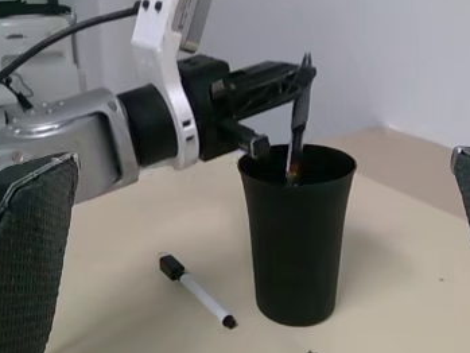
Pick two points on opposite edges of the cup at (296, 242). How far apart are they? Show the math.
Real size ≈ 12.6 cm
Edges: (296, 150), (296, 326)
Apparent size = 326 − 150 = 176 px
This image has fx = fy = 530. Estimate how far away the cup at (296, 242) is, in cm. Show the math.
Distance = focal length × real size ÷ apparent size = 530 × 12.6 ÷ 176 = 37.9 cm
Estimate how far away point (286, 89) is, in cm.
36.6
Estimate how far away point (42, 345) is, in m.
0.082
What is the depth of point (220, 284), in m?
0.434
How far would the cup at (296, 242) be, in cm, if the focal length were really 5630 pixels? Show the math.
Distance = focal length × real size ÷ apparent size = 5630 × 12.6 ÷ 176 = 403.1 cm
